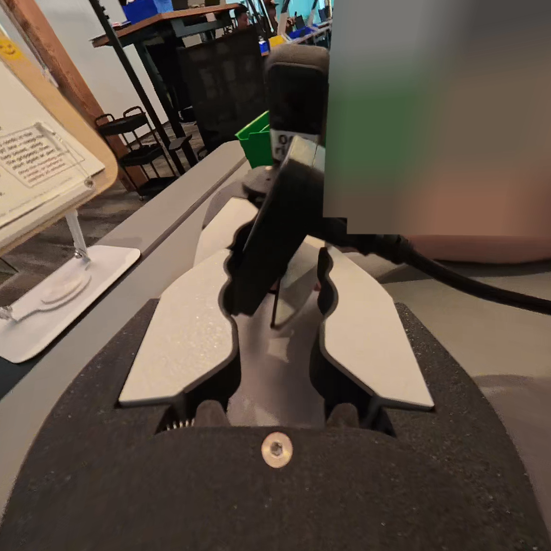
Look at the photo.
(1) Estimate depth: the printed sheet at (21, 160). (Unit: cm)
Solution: 32.2
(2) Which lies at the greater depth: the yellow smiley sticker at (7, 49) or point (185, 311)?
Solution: yellow smiley sticker at (7, 49)
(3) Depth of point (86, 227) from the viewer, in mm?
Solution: 2536
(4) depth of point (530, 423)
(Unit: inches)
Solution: 7.0
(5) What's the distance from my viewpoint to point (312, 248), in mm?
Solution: 161
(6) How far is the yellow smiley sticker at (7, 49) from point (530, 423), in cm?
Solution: 66.5
